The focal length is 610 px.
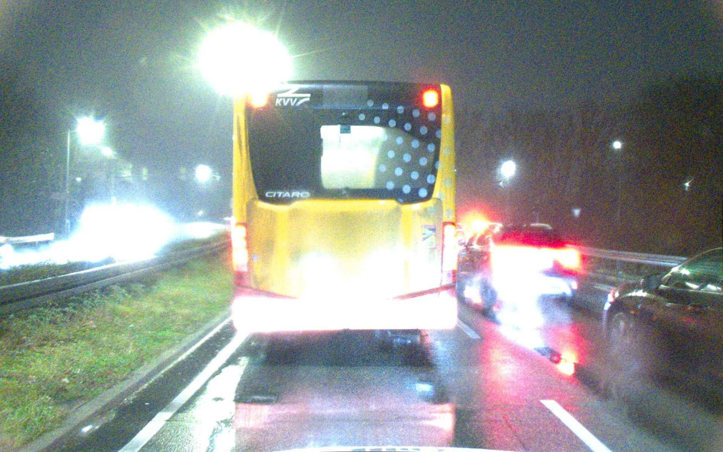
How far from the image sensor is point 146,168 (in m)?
60.5

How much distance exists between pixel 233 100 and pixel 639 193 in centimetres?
3648

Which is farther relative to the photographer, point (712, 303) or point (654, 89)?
point (654, 89)

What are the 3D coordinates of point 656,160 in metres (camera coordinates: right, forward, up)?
(19.58, 41.22, 4.01)

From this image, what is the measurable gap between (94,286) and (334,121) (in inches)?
185

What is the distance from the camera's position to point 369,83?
6573mm

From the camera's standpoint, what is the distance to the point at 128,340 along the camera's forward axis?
7.24 meters

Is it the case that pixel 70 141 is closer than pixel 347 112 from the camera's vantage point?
No

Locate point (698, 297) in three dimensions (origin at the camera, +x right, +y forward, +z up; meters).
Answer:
(2.91, 5.34, -0.62)

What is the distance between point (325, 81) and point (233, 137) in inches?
45.3

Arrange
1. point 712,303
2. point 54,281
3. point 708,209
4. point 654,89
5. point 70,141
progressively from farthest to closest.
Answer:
point 70,141 → point 654,89 → point 708,209 → point 54,281 → point 712,303

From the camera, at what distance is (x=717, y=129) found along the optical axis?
34.5m

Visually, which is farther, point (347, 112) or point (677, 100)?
point (677, 100)

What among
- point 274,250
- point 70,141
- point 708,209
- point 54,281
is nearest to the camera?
point 274,250

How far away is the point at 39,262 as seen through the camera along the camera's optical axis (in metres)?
7.58

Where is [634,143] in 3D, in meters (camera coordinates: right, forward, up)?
(17.10, 38.92, 4.81)

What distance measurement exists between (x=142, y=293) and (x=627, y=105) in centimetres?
4244

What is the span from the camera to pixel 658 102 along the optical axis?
35.9 m

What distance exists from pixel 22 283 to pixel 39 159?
34205 mm

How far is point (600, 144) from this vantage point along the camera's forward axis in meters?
37.6

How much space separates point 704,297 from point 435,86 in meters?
3.29

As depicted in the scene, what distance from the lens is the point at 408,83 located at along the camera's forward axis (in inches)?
256

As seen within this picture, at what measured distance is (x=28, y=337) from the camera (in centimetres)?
650
